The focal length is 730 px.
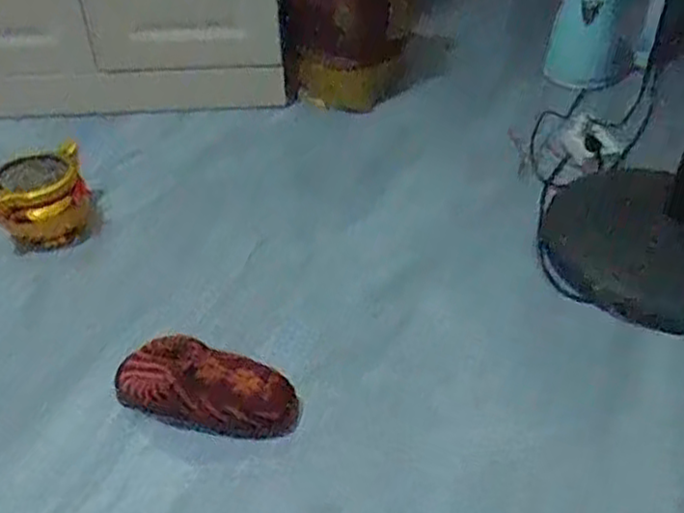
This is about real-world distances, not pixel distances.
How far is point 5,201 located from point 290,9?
771 millimetres

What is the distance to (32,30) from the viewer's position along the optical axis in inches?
63.58

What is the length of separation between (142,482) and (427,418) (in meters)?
0.36

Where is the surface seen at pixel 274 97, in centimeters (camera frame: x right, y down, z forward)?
(-15.9, -37.5, 173.9)

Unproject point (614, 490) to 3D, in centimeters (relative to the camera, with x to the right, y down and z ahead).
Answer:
(32.7, 28.2, 86.1)

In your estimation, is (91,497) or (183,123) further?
(183,123)

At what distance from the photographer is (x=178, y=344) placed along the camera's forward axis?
0.97 metres

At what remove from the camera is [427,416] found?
93.5 centimetres

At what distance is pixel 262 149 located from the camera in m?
1.66

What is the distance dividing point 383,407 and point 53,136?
111.5 centimetres

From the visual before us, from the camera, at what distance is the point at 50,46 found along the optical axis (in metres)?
1.62

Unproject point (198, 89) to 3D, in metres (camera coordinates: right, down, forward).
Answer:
(-0.336, -0.392, 1.737)

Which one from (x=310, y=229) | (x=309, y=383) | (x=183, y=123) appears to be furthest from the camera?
(x=183, y=123)

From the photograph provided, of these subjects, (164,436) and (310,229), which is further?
(310,229)

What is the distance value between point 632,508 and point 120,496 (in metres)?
0.62

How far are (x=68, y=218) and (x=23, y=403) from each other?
0.40 metres

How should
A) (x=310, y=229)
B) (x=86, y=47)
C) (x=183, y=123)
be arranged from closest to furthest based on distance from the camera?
(x=310, y=229) < (x=86, y=47) < (x=183, y=123)

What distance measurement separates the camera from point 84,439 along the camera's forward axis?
970 mm

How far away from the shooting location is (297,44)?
5.712 feet

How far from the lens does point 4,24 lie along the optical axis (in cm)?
162.5

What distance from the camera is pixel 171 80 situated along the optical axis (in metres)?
1.72

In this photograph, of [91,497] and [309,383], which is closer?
[91,497]

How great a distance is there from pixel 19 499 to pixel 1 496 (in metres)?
0.03
